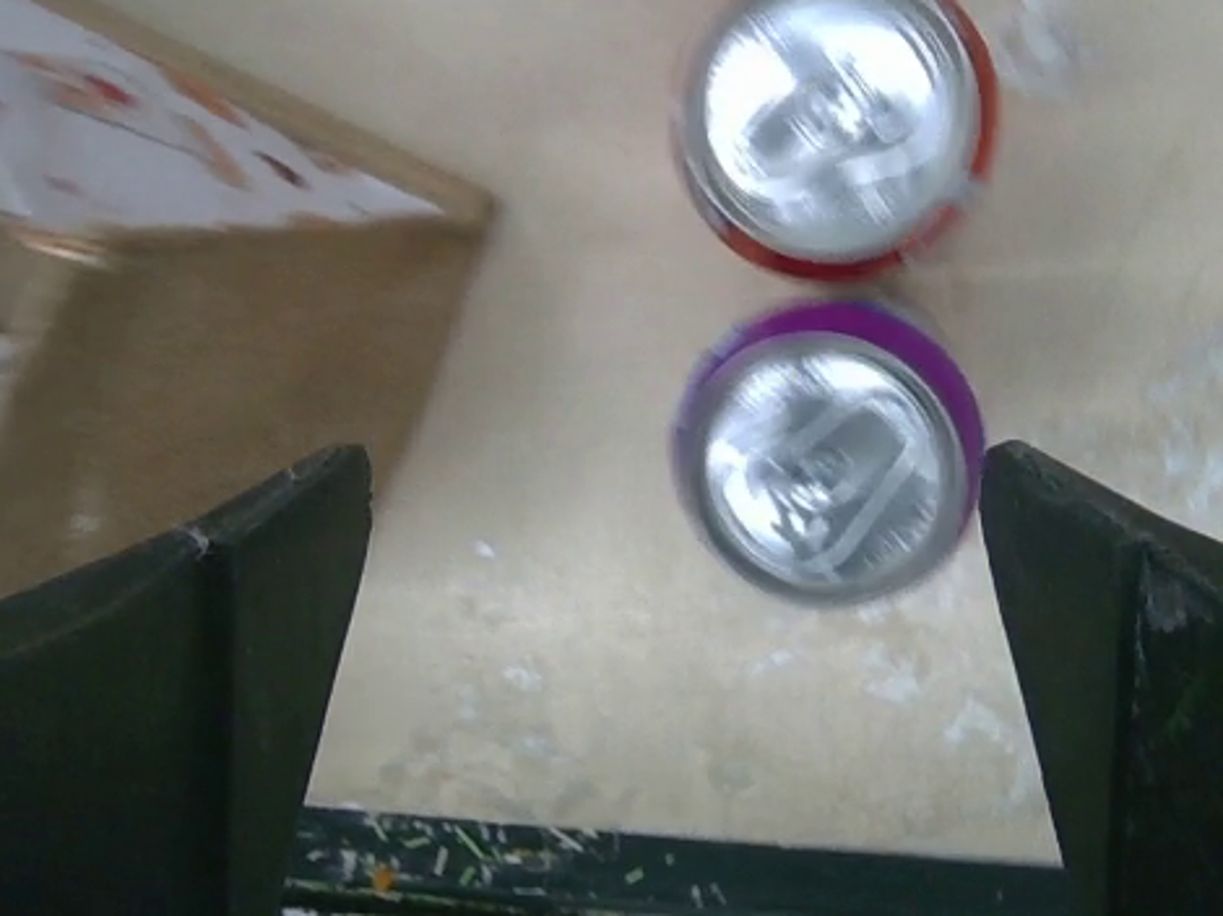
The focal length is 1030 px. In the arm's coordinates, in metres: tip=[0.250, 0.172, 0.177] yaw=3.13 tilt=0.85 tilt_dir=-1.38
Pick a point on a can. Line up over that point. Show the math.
Can: at (831, 428)
Going straight down, the gripper lands at: (741, 420)
Offset right in the picture: about 0.018 m
Offset up in the picture: about -0.001 m
Picture right, in the arm's axes = (cos(yaw), sin(yaw)) = (cos(3.13), sin(3.13)) = (-1.000, 0.012)
Picture up, in the arm's axes = (-sin(yaw), cos(yaw)) = (-0.012, -1.000)
Move = offset right * picture right + offset up * picture up = 0.018 * (-1.000, 0.012) + (-0.001) * (-0.012, -1.000) = (-0.018, 0.001) m
Goal = tip + move = (0.250, 0.172) + (-0.018, 0.001) = (0.232, 0.173) m
Length of the move = sqrt((-0.018)^2 + 0.001^2) = 0.018 m
Lined up already (within 0.02 m)? 0.018 < 0.02, so yes
